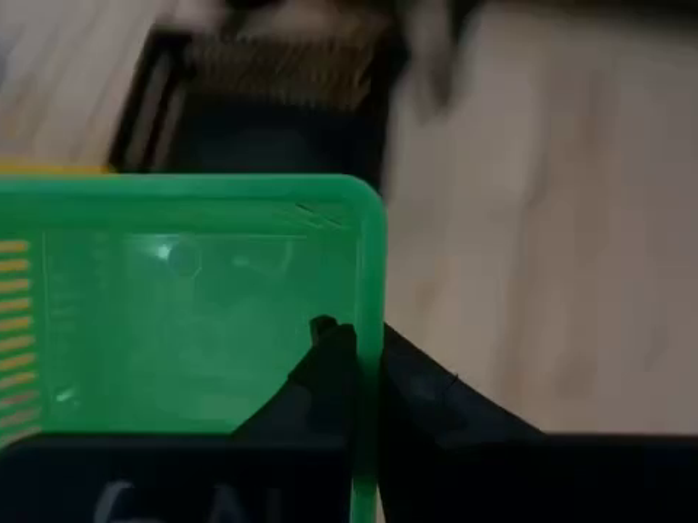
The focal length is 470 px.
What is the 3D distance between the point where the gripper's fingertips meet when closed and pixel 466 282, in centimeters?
19.0

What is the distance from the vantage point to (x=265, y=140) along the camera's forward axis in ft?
1.032

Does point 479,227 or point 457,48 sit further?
point 457,48

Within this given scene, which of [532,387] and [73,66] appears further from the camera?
[73,66]

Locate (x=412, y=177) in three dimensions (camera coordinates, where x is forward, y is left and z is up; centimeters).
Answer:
(31.0, -4.1, 5.4)

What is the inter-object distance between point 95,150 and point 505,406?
306 mm

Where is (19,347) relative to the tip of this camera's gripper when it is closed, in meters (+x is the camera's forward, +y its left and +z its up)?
(0.052, 0.123, -0.011)

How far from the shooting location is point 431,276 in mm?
288

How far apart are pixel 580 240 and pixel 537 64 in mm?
135

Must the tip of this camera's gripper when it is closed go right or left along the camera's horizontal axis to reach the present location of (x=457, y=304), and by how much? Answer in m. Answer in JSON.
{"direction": "right", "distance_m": 0.060}

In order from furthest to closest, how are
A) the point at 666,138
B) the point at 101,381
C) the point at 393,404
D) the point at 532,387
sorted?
the point at 666,138 > the point at 532,387 > the point at 101,381 > the point at 393,404

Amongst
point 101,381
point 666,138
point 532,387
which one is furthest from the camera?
point 666,138

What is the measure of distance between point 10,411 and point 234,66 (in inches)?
9.56

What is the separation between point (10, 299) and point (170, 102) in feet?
0.668

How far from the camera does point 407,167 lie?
0.312 m

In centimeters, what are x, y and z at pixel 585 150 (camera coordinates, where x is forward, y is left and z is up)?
(32.0, -15.6, 7.4)

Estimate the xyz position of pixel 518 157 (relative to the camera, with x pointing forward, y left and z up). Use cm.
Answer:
(31.7, -11.1, 6.8)

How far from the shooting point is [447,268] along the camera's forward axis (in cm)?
29.0

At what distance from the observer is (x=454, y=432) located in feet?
0.200

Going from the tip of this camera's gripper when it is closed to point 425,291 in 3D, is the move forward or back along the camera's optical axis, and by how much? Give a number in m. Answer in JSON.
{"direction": "forward", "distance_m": 0.175}

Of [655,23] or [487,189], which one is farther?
[655,23]

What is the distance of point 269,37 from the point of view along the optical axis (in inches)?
11.79

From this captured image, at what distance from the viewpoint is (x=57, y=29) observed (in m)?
0.342

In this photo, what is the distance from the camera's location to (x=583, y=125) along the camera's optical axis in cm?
32.7

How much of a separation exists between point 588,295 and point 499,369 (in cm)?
7.2

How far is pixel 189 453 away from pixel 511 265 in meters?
0.281

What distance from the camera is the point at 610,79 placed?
34.1 centimetres
